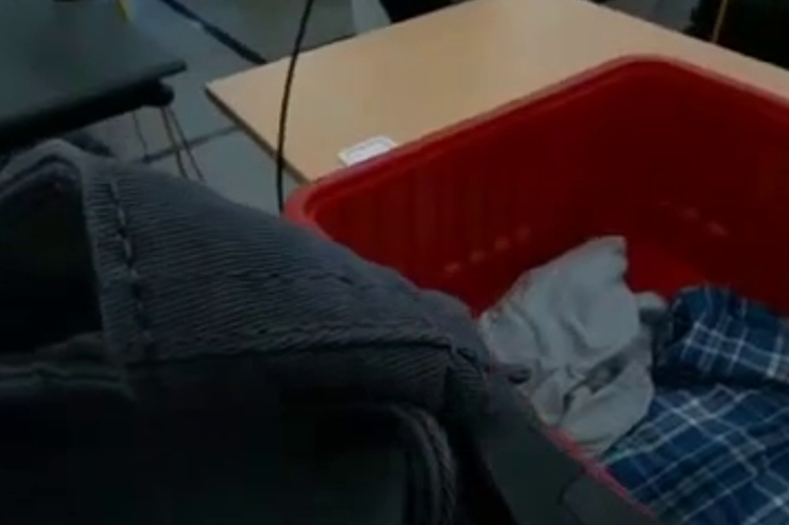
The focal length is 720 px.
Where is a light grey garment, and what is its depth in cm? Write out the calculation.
Position in the image: (564, 328)
Opposite edges: (538, 269), (644, 414)
Size in pixels = sqrt((644 - 538)^2 + (414 - 269)^2) = 180 px
Physical size ≈ 16.3 cm
Distance = focal length * physical size / size in pixels = 720 * 16.3 / 180 = 65.2 cm
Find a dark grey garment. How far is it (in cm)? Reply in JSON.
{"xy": [43, 324], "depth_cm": 11.1}
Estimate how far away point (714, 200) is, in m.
0.71
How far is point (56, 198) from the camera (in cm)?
10.0
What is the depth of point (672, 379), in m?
0.61
